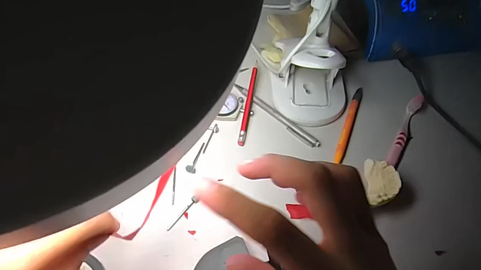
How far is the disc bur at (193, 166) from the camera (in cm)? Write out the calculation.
Edges: (203, 142), (192, 173)
Real span across the view ≈ 3.7 cm
Span in the image = sqrt((203 - 192)^2 + (173 - 142)^2) = 33 px
Focal length ≈ 300 px
Depth = focal length * real span / span in the image = 300 * 3.7 / 33 = 33.6 cm
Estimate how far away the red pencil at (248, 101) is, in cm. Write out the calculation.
Edges: (255, 66), (240, 146)
Real span across the view ≈ 10.3 cm
Span in the image = sqrt((255 - 240)^2 + (146 - 66)^2) = 81 px
Depth = focal length * real span / span in the image = 300 * 10.3 / 81 = 38.1 cm
